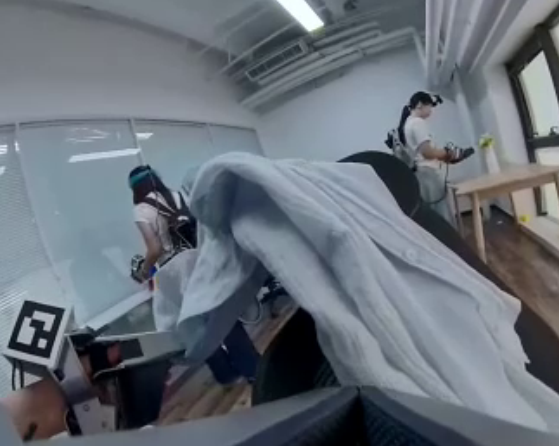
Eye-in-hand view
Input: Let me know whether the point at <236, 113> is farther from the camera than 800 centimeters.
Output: no
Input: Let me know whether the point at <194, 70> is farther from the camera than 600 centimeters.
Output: no
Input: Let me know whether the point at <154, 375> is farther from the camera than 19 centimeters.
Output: yes
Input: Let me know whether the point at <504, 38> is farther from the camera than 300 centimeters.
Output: no
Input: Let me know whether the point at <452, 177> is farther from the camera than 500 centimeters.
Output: no
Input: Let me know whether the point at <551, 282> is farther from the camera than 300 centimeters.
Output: no
